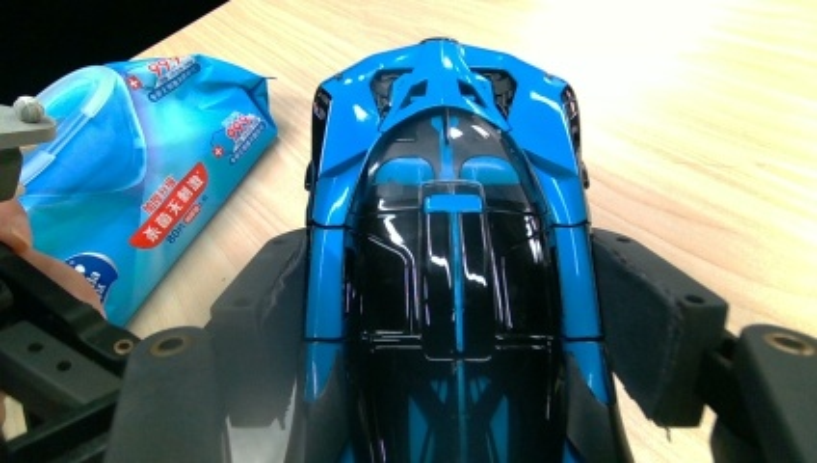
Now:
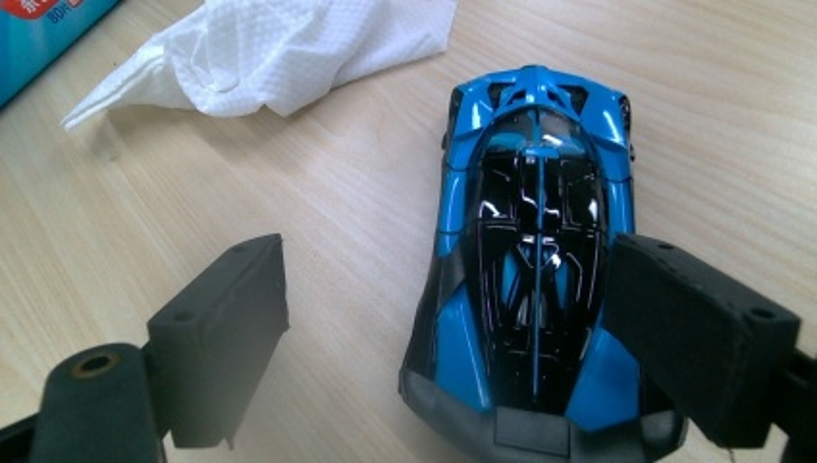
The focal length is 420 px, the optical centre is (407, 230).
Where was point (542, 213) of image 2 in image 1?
moved
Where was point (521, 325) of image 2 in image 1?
out of view
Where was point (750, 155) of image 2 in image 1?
out of view
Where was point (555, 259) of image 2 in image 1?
moved
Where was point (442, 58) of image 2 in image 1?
hidden
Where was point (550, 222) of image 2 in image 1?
moved
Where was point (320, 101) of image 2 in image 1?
hidden
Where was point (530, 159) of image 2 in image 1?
moved
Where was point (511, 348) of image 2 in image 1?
out of view
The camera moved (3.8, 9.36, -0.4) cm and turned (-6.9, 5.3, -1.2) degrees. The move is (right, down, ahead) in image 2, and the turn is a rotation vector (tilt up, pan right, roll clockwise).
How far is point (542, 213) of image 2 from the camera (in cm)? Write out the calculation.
Match in image 1: it moved, so can't triangulate
Estimated depth ≈ 12.5 cm
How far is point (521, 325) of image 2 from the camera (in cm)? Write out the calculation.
Match in image 1: out of view, so can't triangulate
Estimated depth ≈ 11.4 cm
